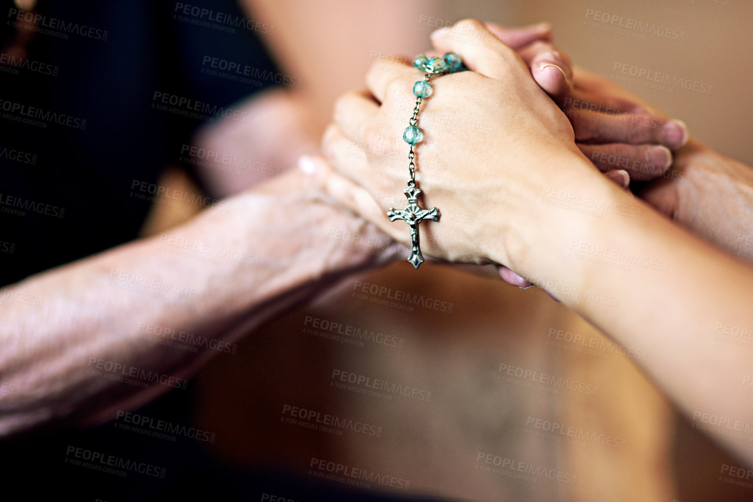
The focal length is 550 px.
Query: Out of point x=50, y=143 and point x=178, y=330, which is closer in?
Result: point x=178, y=330
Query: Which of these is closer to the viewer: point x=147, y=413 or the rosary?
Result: the rosary
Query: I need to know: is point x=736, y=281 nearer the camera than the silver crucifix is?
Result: yes
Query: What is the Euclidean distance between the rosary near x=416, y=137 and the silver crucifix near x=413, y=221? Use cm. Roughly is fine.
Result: 3 cm
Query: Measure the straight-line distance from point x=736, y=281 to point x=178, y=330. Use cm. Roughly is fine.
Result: 22 cm
